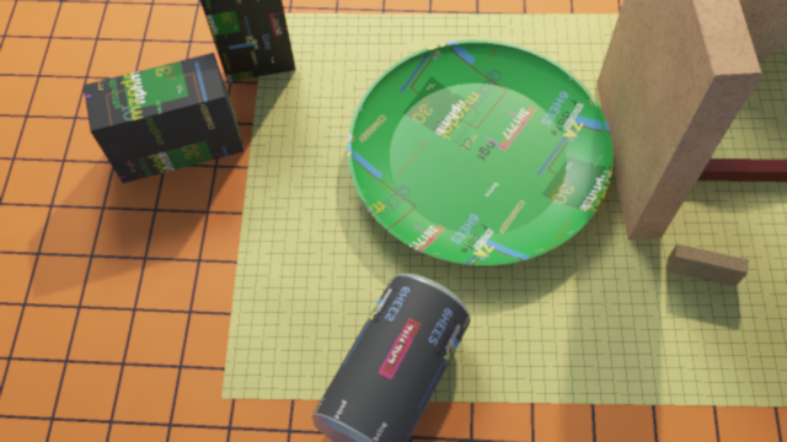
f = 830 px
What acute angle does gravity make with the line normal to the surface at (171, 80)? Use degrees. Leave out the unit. 0
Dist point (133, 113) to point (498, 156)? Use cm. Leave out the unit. 29.3
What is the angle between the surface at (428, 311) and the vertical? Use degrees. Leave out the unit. 77
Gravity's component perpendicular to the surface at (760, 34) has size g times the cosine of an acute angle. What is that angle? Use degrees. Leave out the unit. 87
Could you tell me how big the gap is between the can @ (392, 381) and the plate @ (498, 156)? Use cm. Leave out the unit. 3.2
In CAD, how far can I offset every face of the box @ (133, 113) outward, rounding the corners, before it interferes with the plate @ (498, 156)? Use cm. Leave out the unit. 9.0
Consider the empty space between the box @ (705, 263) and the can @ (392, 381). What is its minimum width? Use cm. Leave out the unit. 16.4
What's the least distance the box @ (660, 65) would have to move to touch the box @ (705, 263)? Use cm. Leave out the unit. 1.7
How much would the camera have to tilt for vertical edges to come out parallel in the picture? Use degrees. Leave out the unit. 63
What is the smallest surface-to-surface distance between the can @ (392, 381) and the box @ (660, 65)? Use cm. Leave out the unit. 15.0
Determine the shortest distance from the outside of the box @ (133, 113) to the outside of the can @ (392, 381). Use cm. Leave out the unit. 18.4
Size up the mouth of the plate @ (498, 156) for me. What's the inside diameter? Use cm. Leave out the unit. 21.0
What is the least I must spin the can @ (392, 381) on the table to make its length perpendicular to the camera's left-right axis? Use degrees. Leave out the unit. 31
